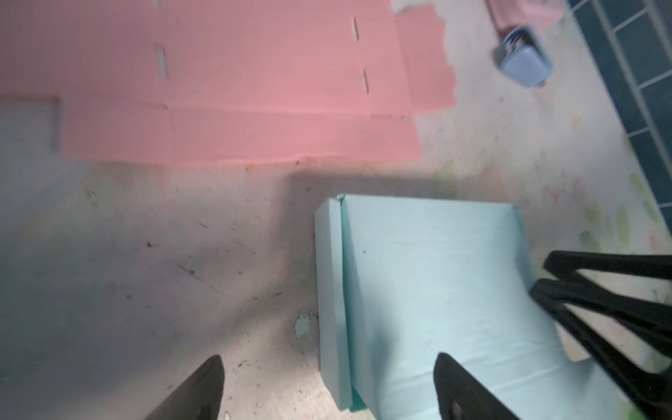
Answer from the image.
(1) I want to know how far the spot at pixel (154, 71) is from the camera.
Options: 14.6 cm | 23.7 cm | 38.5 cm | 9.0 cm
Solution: 14.6 cm
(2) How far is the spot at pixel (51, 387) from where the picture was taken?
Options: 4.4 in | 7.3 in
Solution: 4.4 in
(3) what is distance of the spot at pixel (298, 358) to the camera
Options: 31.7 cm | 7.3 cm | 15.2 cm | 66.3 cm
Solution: 15.2 cm
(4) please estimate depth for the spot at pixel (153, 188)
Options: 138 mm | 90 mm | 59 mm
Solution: 138 mm
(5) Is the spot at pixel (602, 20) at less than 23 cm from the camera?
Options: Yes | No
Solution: No
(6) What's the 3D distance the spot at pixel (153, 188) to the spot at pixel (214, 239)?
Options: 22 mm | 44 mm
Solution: 44 mm
